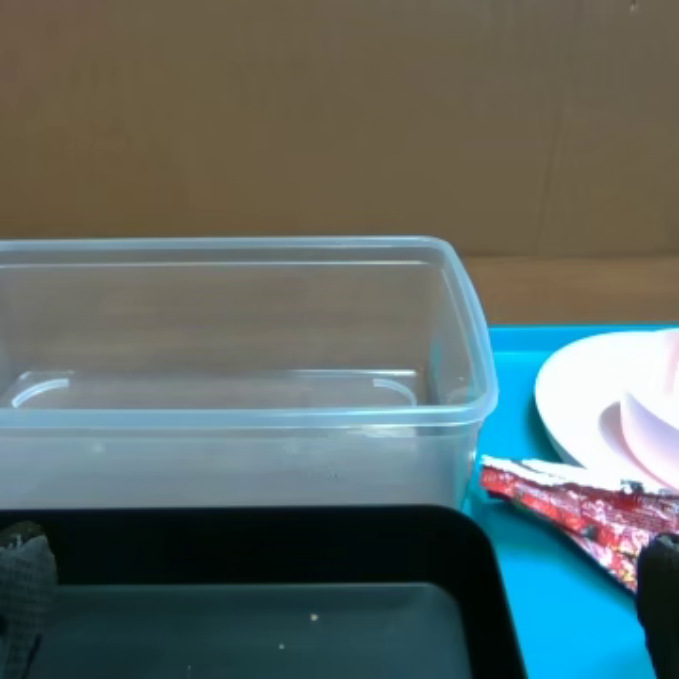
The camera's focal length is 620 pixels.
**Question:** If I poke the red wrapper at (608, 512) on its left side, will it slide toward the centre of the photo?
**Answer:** no

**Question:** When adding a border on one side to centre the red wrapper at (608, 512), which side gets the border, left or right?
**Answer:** right

